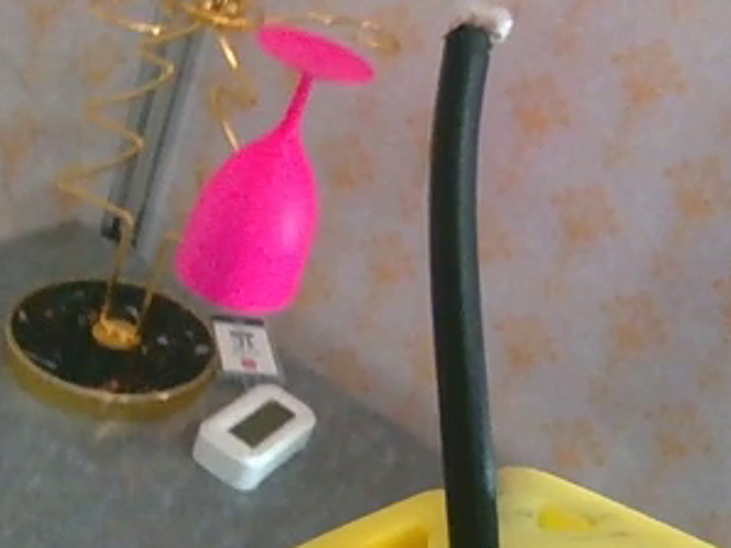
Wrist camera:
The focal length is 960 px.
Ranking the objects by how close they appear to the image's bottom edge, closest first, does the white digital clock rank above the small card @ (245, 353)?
yes
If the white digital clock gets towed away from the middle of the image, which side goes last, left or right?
right
